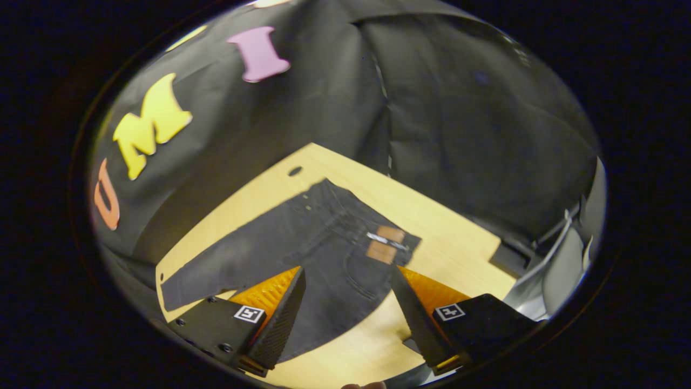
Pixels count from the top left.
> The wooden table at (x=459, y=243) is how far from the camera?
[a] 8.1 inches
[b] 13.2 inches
a
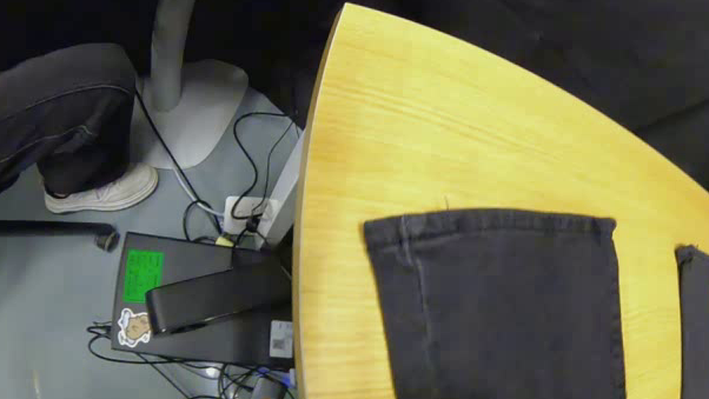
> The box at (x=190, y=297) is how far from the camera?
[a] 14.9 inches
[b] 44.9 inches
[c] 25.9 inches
a
